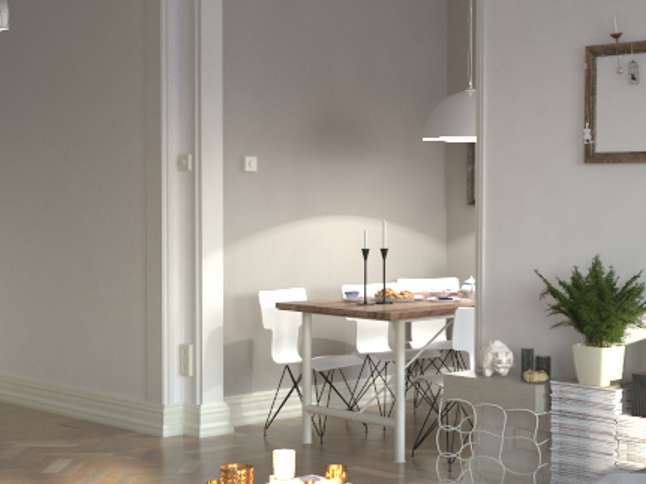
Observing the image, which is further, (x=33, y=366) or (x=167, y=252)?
(x=33, y=366)

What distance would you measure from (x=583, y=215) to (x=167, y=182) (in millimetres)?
2695

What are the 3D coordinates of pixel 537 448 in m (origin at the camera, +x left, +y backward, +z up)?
(-0.89, -5.48, -0.86)

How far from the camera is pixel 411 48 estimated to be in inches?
334

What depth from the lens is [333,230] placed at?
8069 millimetres

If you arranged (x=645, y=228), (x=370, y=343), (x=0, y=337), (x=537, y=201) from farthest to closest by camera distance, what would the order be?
(x=0, y=337) > (x=370, y=343) > (x=537, y=201) > (x=645, y=228)

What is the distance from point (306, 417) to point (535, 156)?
2.21m

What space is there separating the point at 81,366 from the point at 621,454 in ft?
12.8

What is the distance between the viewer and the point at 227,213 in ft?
24.7

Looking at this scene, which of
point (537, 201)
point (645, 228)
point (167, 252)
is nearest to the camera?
point (645, 228)

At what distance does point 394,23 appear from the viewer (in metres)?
8.38

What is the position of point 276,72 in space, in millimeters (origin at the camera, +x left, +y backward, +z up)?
(266, -7735, 981)

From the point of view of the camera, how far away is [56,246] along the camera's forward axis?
8047mm

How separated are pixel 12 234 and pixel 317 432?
96.4 inches

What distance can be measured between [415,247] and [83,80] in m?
2.35

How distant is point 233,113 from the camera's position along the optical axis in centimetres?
753

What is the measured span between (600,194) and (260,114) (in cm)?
286

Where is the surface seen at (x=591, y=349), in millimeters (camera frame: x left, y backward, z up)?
(-1019, -4998, -410)

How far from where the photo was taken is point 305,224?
312 inches

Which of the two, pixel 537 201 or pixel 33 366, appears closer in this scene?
pixel 537 201

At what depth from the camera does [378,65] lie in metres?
8.29

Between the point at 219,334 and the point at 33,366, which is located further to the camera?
the point at 33,366

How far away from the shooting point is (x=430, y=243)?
8659 millimetres
